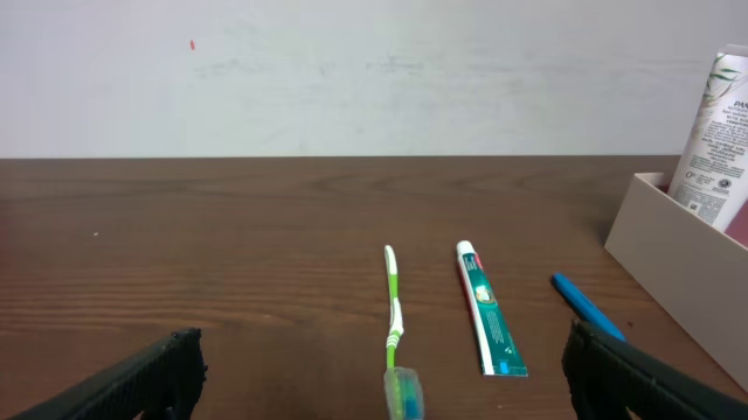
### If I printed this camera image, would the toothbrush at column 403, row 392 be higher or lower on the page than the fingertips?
lower

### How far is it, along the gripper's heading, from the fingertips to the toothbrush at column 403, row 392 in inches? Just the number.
4.0

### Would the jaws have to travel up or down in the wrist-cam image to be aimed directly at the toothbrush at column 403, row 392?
down

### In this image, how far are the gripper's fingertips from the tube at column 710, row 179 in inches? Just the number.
14.5

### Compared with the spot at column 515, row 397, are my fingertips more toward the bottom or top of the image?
top

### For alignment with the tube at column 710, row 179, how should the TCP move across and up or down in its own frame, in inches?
11.2 to the right, then 1.7 down

